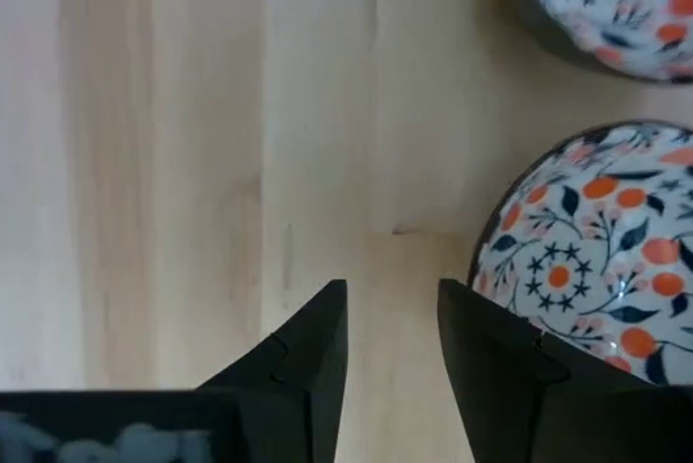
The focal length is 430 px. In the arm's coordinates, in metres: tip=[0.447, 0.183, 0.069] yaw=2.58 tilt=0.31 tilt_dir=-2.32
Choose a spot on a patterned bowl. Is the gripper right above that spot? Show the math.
Patterned bowl: at (630, 251)
Spot straight below the gripper: (378, 266)
Offset right in the image ≈ 0.106 m
Offset up in the image ≈ 0.008 m
Image right, in the arm's axes = (cos(yaw), sin(yaw)) = (cos(2.58), sin(2.58)) = (-0.846, 0.533)
Image up, in the arm's axes = (-sin(yaw), cos(yaw)) = (-0.533, -0.846)
Move = offset right × image right + offset up × image up = 0.106 × (-0.846, 0.533) + 0.008 × (-0.533, -0.846) = (-0.094, 0.050) m
Goal = tip + move = (0.447, 0.183) + (-0.094, 0.050) = (0.353, 0.233) m
Length of the move = √((-0.094)² + 0.050²) = 0.106 m
Lined up (within 0.02 m)? 0.106 ≥ 0.02, so no
